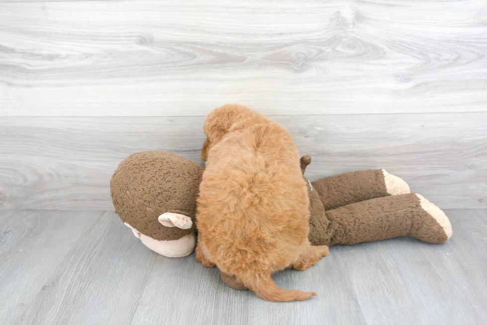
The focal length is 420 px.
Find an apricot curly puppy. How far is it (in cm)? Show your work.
Pixel: (254, 203)
Opposite edges: (234, 104), (272, 299)
Size in pixels = √((272 − 234)² + (299 − 104)²) = 199 px
Real size ≈ 29.0 cm
Depth = focal length × real size ÷ size in pixels = 420 × 29.0 ÷ 199 = 61.2 cm
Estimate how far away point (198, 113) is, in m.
0.773
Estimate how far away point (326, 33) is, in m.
0.724
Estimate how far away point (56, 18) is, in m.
0.738
